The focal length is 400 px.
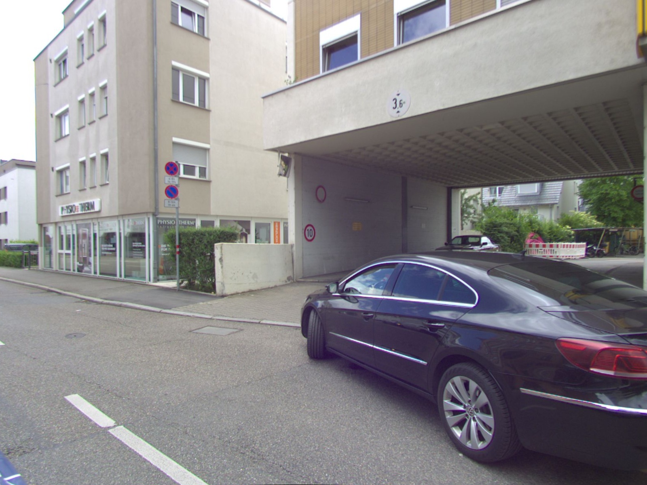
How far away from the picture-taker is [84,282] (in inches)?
588

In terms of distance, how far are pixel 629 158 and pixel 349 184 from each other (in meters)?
9.71

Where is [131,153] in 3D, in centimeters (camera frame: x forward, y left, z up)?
(1471, 721, 323)

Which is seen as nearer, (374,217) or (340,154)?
(340,154)

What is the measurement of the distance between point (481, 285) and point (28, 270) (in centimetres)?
2587

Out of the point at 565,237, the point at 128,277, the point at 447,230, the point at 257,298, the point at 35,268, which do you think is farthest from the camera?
the point at 565,237

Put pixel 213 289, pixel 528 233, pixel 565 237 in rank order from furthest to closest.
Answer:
pixel 565 237, pixel 528 233, pixel 213 289

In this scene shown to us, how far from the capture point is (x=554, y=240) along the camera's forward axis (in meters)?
31.8

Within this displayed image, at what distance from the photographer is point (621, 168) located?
16783mm

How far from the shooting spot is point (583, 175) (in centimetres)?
1845

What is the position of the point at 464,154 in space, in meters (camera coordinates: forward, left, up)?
(13.50, -4.58, 2.78)

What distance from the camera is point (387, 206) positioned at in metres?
17.0

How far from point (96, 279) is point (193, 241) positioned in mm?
7282

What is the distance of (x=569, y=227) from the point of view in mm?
31954

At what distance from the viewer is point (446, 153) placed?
1348cm

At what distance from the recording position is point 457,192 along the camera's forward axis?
2272 cm

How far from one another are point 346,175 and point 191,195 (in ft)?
19.4

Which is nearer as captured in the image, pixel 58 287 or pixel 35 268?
pixel 58 287

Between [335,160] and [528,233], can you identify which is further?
[528,233]

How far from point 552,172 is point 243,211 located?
43.7 feet

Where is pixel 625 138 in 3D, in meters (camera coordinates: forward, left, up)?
(11.79, -8.41, 2.82)

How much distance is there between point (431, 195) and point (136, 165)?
531 inches

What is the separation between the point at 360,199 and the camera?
1543cm
